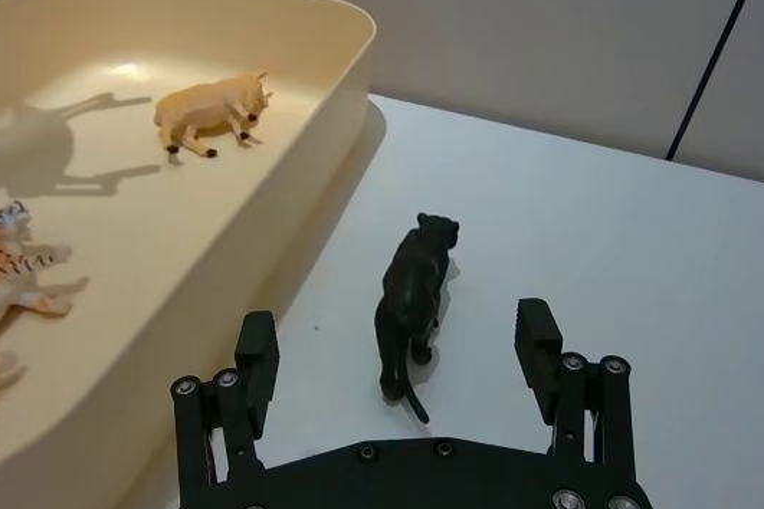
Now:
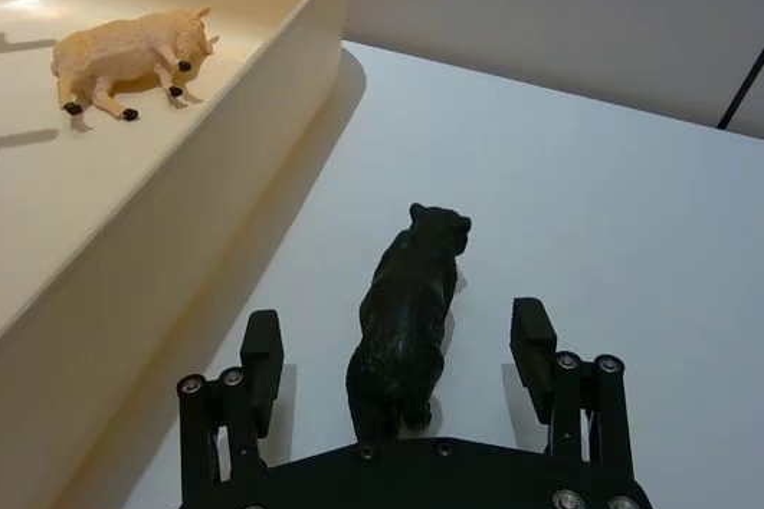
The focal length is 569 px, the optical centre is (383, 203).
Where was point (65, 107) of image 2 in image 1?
[167, 148]
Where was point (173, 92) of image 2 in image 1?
[242, 136]
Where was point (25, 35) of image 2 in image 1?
[127, 93]
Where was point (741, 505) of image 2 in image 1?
[645, 417]
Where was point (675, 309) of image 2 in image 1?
[615, 292]
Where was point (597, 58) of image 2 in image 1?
[568, 105]
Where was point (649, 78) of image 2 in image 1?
[610, 121]
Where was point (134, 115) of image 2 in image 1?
[214, 153]
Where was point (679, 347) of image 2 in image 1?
[615, 318]
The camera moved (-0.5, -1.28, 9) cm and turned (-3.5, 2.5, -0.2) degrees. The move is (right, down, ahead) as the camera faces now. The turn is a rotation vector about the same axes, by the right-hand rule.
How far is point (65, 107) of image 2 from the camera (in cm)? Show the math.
Same point in image 1: (167, 148)
Lens distortion: small
With the camera's turn undone = (167, 148) rotated by (3.5, -2.5, 0.2) degrees = (136, 111)
Disparity in x = 136 - 65 = 71 px
Pixels from centre = 136 - 383 = -247 px
Depth = (focal length * move right - pixels from centre * move ahead) / disparity = (569 * (-0.5) - (-247) * 9) / 71 = (-284.5 - (-2223)) / 71 = 1938.5 / 71 = 27.3 cm
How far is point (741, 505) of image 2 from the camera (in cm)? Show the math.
Same point in image 1: (645, 417)
Lens distortion: small
With the camera's turn undone = (645, 417) rotated by (3.5, -2.5, 0.2) degrees = (610, 375)
Disparity in x = 610 - 741 = -131 px
Pixels from centre = 610 - 383 = 227 px
Depth = (focal length * move right - pixels from centre * move ahead) / disparity = (569 * (-0.5) - 227 * 9) / (-131) = (-284.5 - 2043) / (-131) = -2327.5 / (-131) = 17.8 cm
